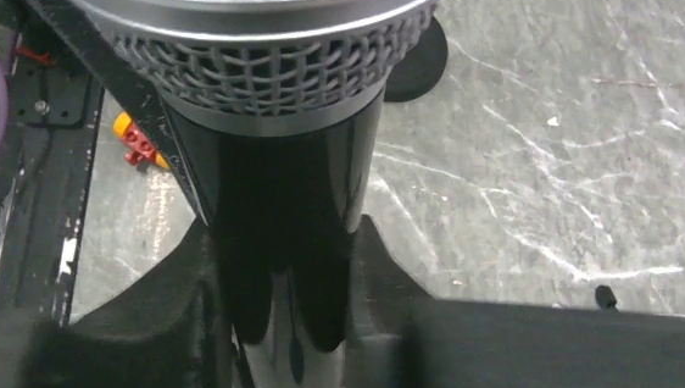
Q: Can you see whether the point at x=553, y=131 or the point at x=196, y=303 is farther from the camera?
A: the point at x=553, y=131
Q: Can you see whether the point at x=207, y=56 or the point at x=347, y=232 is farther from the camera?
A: the point at x=347, y=232
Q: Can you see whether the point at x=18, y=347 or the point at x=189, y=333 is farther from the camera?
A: the point at x=189, y=333
